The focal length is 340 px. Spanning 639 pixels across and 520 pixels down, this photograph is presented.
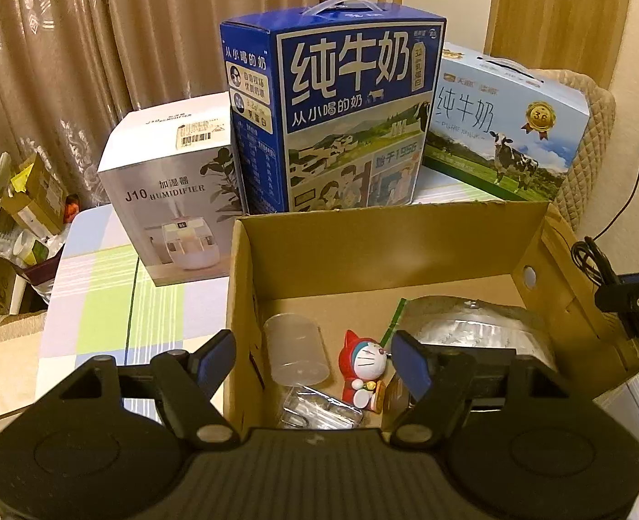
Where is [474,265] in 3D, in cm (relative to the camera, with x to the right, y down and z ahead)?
(18.6, 0.7, 37.8)

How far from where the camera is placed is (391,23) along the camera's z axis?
0.26 m

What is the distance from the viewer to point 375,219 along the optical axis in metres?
0.30

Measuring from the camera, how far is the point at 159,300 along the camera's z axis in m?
0.38

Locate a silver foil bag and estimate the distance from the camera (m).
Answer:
(474,329), 0.304 m

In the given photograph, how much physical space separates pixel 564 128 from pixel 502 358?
1.497 feet

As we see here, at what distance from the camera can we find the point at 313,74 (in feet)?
0.81

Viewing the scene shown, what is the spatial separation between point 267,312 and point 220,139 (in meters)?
0.19

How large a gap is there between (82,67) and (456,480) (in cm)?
148.2

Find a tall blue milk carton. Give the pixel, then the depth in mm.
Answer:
(342,115), 296 mm

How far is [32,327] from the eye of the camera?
0.62 metres

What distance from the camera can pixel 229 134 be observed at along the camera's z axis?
283 millimetres

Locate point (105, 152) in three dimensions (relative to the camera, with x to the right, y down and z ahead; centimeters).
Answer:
(-20.8, -10.4, 27.2)

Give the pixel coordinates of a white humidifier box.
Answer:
(173, 183)

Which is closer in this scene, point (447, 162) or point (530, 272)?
point (530, 272)

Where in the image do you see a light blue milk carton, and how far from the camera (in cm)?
(506, 132), 43.0 cm

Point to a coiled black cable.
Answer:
(587, 256)

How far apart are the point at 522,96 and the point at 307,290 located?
0.40 m

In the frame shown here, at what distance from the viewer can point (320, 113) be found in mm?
279

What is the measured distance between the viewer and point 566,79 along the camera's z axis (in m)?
0.50

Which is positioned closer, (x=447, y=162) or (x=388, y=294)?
(x=388, y=294)

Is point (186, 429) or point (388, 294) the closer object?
point (186, 429)

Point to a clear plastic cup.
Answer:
(296, 352)
